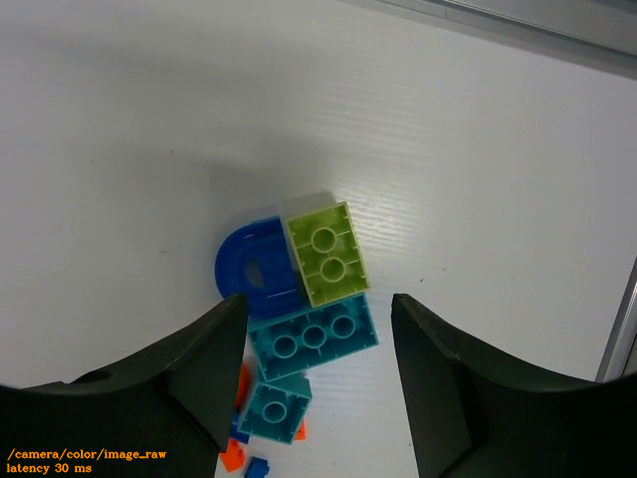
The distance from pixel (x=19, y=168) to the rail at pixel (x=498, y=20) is 26 centimetres.
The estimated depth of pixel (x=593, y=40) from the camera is 22 centimetres.
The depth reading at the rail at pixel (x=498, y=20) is 21 centimetres.
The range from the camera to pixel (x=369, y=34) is 20 centimetres.
